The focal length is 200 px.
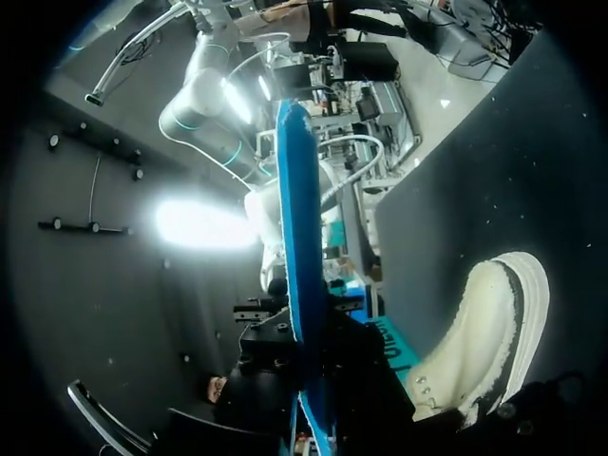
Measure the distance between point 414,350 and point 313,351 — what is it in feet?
1.65

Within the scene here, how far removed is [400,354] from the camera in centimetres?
42.7

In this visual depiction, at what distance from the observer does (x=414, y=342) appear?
1.313 ft

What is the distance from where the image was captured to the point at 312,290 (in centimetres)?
6.8

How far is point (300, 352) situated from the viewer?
72 millimetres

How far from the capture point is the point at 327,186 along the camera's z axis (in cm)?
37.5

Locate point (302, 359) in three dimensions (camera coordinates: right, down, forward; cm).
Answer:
(0.0, 5.5, 7.2)

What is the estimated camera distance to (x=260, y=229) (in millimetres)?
372

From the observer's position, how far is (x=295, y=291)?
0.07 m

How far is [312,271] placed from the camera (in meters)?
0.07

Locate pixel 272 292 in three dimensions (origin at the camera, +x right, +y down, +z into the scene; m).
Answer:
(-0.040, 0.081, 0.250)

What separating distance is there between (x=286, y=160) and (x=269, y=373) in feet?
0.24

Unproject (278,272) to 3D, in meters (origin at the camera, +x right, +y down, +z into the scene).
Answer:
(-0.033, 0.058, 0.266)

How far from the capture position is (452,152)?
0.18 metres
